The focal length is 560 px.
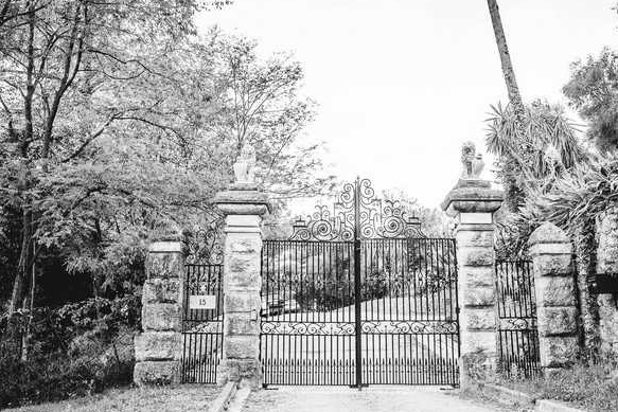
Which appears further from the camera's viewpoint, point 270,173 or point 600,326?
point 270,173

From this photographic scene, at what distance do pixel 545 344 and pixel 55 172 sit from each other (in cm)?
826

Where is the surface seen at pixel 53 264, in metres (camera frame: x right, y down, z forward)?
(-6.33, 1.44, 14.00)

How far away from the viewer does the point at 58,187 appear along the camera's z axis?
30.4 feet

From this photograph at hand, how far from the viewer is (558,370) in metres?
8.46

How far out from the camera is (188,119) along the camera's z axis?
1154 cm

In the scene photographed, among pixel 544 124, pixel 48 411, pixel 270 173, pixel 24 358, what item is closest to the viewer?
pixel 48 411

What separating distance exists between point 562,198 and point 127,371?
8.07m

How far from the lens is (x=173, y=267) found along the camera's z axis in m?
9.00

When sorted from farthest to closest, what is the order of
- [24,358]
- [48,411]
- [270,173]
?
[270,173], [24,358], [48,411]

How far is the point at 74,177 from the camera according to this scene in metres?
9.29

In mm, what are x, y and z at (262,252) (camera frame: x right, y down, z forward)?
(-780, 780, 9433)

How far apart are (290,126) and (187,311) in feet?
39.5

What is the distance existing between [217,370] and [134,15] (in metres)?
6.58

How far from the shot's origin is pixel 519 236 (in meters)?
10.7

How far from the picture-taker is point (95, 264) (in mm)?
10755

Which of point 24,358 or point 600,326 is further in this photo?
point 24,358

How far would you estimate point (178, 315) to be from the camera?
351 inches

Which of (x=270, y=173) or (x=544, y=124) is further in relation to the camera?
(x=270, y=173)

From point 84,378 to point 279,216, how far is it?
1104cm

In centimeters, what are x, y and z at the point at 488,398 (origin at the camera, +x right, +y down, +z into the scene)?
(257, 276, 807)

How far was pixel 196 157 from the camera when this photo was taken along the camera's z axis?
1516cm

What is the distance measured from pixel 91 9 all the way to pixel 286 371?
7.14 m
